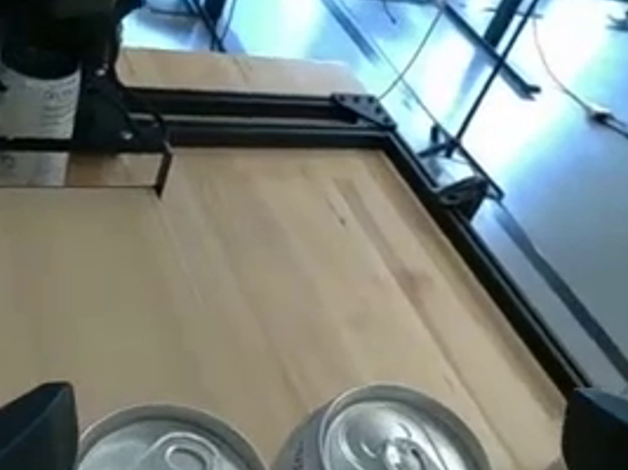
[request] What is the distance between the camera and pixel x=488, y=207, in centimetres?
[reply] 258.1 cm
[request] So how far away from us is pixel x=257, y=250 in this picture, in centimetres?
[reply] 68.2 cm
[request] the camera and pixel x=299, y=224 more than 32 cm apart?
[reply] Yes
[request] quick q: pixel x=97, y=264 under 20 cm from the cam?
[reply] No
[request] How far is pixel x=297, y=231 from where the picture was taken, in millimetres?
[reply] 723 mm
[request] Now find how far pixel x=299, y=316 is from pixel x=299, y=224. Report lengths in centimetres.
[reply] 12.3 cm
